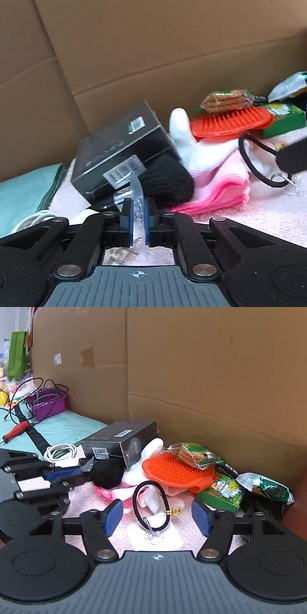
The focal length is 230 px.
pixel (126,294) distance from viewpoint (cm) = 5.1
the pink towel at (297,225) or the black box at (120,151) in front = pink towel
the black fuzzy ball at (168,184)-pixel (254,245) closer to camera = pixel (254,245)
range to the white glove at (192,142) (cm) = 23.2
